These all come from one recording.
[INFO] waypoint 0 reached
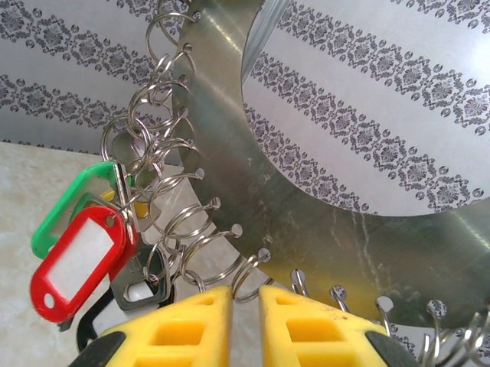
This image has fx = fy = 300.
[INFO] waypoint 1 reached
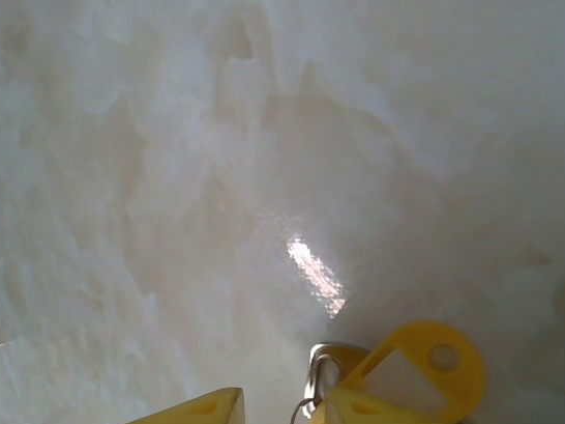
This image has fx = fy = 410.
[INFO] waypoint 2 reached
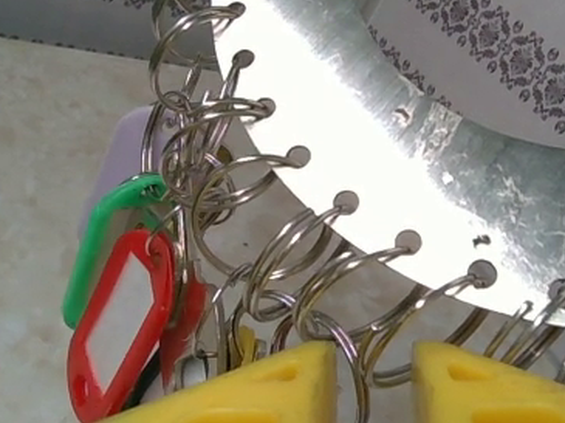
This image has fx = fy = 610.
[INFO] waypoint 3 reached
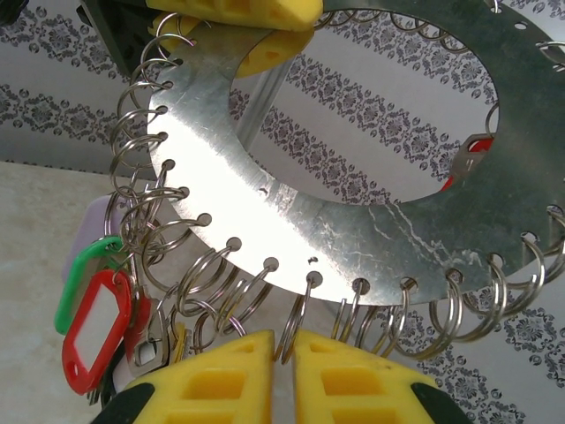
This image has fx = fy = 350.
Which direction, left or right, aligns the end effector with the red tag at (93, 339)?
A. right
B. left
B.
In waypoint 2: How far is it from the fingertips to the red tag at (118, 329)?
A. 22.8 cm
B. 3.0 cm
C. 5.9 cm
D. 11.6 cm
C.
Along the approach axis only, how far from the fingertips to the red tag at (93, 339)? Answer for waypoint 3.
1.6 cm
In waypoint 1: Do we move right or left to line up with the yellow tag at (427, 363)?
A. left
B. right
B.
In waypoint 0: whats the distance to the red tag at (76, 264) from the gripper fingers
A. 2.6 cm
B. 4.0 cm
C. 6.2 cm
C.
